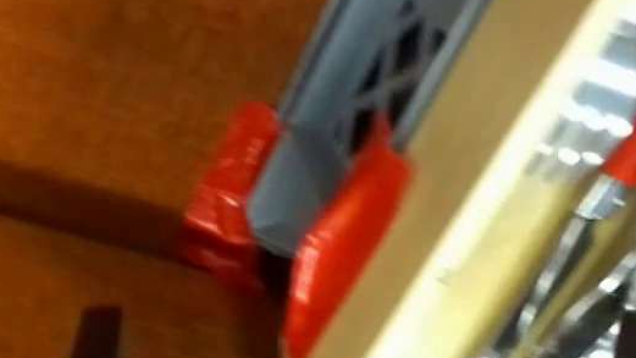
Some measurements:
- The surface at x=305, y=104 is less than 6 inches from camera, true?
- No
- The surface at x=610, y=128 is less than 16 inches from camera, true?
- Yes
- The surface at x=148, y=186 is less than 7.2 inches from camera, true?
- No
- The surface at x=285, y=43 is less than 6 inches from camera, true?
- No
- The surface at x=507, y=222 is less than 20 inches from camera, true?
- Yes
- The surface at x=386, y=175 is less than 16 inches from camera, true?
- Yes
